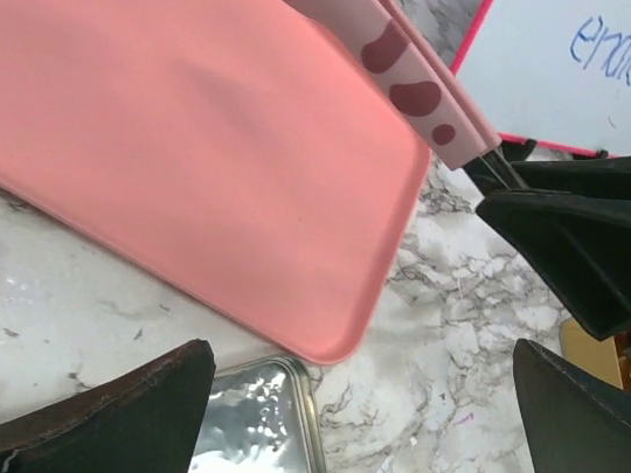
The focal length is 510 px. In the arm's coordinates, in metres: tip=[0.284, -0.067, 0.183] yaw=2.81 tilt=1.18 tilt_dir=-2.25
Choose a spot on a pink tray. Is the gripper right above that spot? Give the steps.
Pink tray: pixel (175, 119)
Where the gripper would land: (168, 364)
Error right in the image ≈ -0.010 m
Error up in the image ≈ 0.139 m
Image right, in the arm's axes = (cos(yaw), sin(yaw)) = (cos(2.81), sin(2.81)) = (-0.946, 0.326)
Image up, in the arm's axes = (-sin(yaw), cos(yaw)) = (-0.326, -0.946)
Move = error right × image right + error up × image up = -0.010 × (-0.946, 0.326) + 0.139 × (-0.326, -0.946) = (-0.036, -0.135) m
New position = tip + move = (0.284, -0.067) + (-0.036, -0.135) = (0.248, -0.202) m
Length of the move = √((-0.036)² + (-0.135)²) = 0.140 m
Lined up (within 0.02 m)? 0.140 ≥ 0.02, so no
